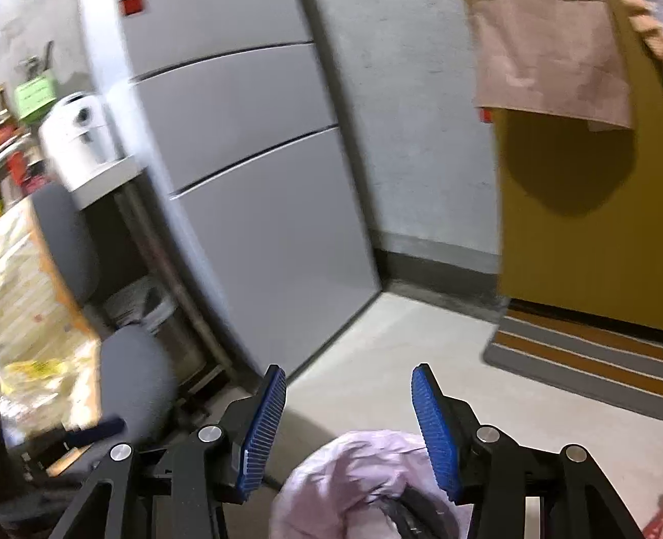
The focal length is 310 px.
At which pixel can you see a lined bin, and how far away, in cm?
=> (308, 488), 35.3cm
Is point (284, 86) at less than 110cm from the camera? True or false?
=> True.
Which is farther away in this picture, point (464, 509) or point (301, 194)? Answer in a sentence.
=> As for point (464, 509) and point (301, 194), the farther away is point (301, 194).
